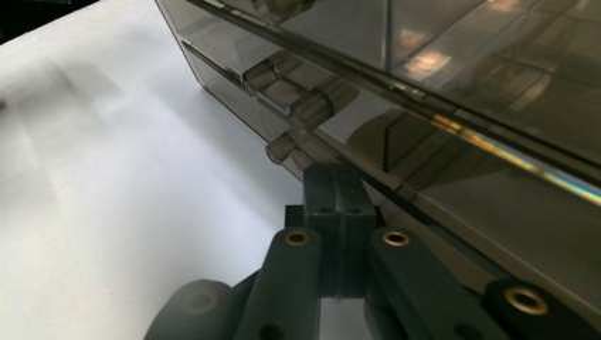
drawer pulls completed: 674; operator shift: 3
1. For the point at 48,306 and the point at 359,213, which is farther from the camera? Tell me briefly.
Looks like the point at 48,306.
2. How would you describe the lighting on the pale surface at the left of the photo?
Bright, with soft shadows
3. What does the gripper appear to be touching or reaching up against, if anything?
The front of a clear plastic drawer unit
4. Given 10 centimetres, is the cabinet at pixel 461,85 nearer the camera than that? Write 1 for yes and 0 for no.
1
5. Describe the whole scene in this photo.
A dark gripper with brass-coloured fittings reaches in from the bottom of the view, with its fingers together. It is next to a see-through, smoky plastic unit with drawers and small protruding knobs. A plain white surface fills much of the left side.
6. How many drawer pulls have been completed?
674 drawer pulls have been completed.
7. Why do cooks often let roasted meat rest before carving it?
Resting helps the meat hold on to more of its juices when it is cut.
